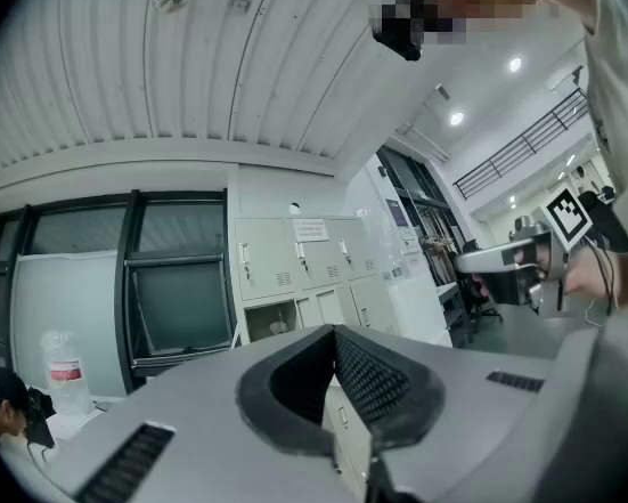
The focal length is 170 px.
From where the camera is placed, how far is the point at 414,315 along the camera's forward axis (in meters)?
1.043

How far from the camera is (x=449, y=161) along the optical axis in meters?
4.822

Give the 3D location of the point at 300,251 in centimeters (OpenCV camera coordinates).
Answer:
(-7.6, 0.0, 94.7)

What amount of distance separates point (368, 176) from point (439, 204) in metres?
3.118

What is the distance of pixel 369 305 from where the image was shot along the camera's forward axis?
3.286 ft

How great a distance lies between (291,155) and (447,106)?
5.347 m

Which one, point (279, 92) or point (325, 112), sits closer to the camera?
point (279, 92)

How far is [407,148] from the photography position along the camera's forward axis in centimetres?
426.5

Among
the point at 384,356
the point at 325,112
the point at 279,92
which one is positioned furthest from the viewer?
the point at 325,112

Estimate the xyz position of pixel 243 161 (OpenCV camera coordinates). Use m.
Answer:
(-0.698, -0.866, 1.502)

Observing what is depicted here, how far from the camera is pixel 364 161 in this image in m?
1.781

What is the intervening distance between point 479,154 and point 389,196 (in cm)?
515.0

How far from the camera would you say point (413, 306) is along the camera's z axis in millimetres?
1070

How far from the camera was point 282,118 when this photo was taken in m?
1.360

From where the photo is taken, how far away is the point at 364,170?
2429 millimetres

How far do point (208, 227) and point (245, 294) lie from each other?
47.90 inches

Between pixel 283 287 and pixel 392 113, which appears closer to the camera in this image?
pixel 283 287

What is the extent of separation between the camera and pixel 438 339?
1047 millimetres

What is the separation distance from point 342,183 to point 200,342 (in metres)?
2.263

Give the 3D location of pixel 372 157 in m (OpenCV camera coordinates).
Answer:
(1.019, -1.667, 2.712)

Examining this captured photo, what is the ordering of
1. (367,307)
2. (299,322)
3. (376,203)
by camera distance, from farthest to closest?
(376,203), (367,307), (299,322)

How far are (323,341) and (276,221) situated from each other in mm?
908
